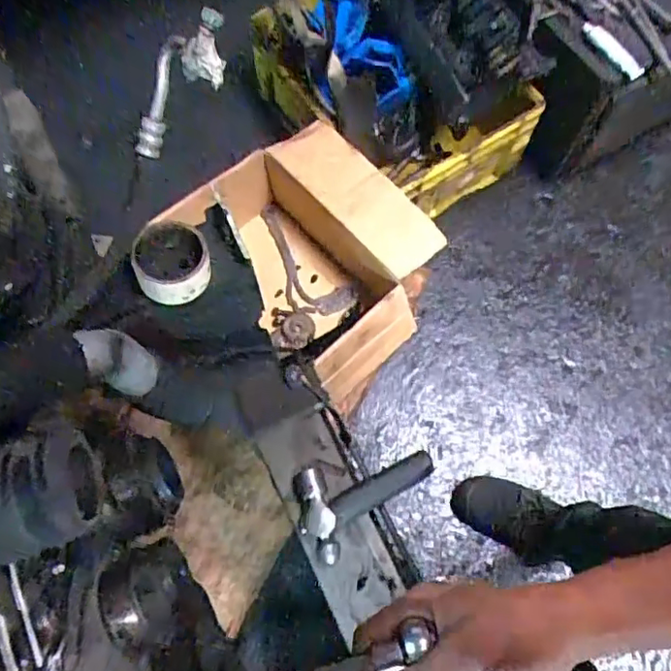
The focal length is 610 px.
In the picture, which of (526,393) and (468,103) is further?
(468,103)

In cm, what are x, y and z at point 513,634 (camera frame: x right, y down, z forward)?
(10.4, 17.4, 35.5)

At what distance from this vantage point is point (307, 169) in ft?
3.71

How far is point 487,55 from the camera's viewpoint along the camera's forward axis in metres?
1.20

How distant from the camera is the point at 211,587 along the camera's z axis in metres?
1.14

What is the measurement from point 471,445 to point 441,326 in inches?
10.04

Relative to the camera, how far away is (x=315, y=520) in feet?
2.35

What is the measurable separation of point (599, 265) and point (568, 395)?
0.36 meters

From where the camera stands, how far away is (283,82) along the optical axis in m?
1.26

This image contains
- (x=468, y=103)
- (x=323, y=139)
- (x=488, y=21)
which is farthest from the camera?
(x=468, y=103)

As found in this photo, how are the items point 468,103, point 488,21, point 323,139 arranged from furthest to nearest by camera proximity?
point 468,103
point 488,21
point 323,139

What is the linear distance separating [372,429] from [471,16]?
32.82 inches

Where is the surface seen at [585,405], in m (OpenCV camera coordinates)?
(0.506, 0.143, 1.234)

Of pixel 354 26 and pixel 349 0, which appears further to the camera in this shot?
pixel 354 26

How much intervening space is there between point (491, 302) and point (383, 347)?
0.989 feet

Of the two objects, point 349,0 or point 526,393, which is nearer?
point 349,0

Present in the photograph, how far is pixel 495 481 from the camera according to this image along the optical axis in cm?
118.2

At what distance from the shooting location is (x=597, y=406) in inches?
48.60

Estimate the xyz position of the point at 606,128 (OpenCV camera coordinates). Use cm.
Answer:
(62.9, -48.0, 141.1)

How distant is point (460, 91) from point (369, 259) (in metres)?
0.45

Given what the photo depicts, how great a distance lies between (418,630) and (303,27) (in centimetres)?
99.7

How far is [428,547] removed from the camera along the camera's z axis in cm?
114.0

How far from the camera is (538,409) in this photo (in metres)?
1.23
